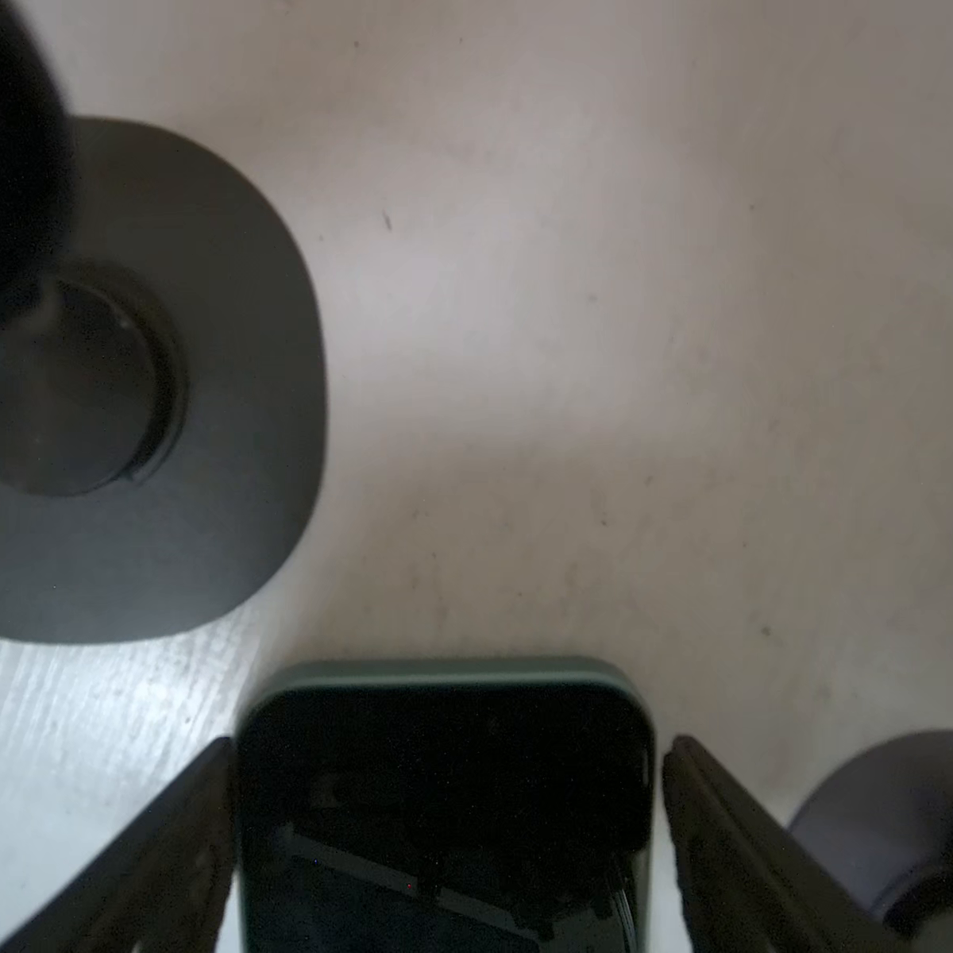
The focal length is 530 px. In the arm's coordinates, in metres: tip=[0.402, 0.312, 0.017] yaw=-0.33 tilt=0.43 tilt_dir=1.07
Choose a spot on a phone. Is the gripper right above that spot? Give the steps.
Phone: at (445, 792)
Spot straight below the gripper: (449, 773)
Error right in the image ≈ 0.000 m
Error up in the image ≈ -0.002 m
Image right, in the arm's axes = (cos(yaw), sin(yaw)) = (cos(-0.33), sin(-0.33)) = (0.946, -0.324)
Image up, in the arm's axes = (-sin(yaw), cos(yaw)) = (0.324, 0.946)
Move = error right × image right + error up × image up = 0.000 × (0.946, -0.324) + (-0.002) × (0.324, 0.946) = (-0.001, -0.002) m
Goal = tip + move = (0.402, 0.312) + (-0.001, -0.002) = (0.401, 0.310) m
Distance to move = √((-0.001)² + (-0.002)²) = 0.002 m
Lined up (within 0.02 m)? 0.002 < 0.02, so yes
